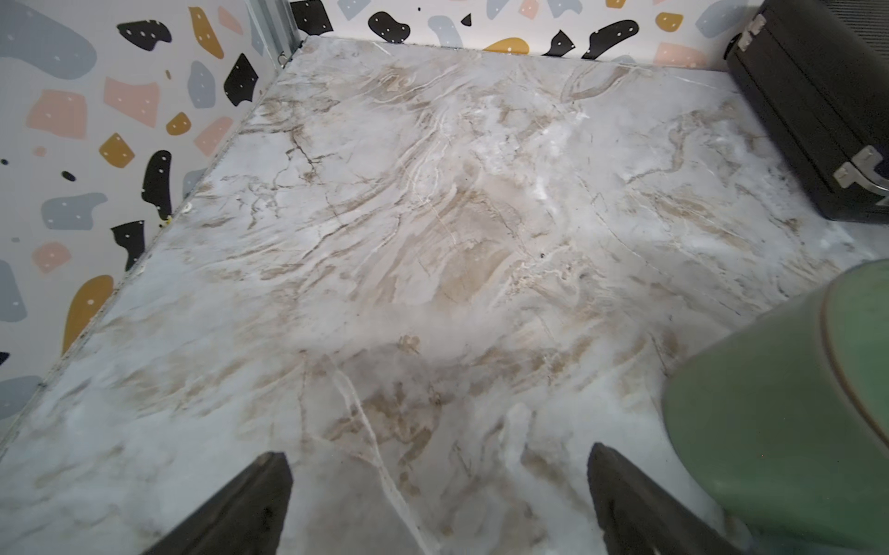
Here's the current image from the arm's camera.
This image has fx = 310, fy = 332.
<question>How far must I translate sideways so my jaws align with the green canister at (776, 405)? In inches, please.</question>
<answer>4.4 inches to the right.</answer>
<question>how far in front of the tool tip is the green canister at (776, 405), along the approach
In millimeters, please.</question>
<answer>14 millimeters.</answer>
